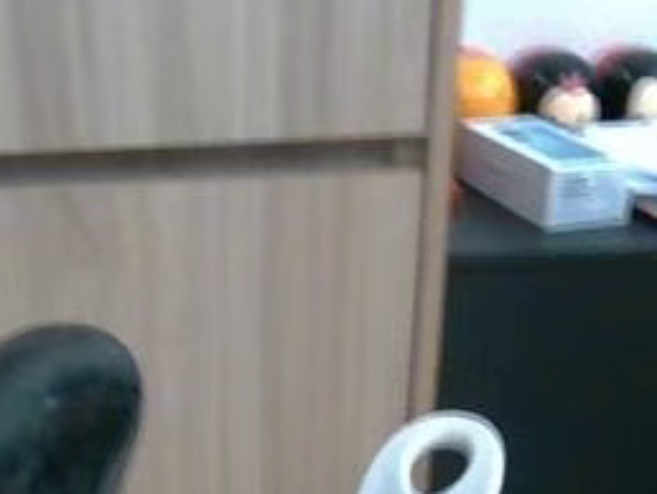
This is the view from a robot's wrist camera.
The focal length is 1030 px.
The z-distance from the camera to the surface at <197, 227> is 27.2 inches.
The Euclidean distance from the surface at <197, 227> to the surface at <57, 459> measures 24.4 inches.
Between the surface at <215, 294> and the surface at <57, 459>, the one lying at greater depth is the surface at <215, 294>.
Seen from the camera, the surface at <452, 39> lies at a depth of 26.5 inches.
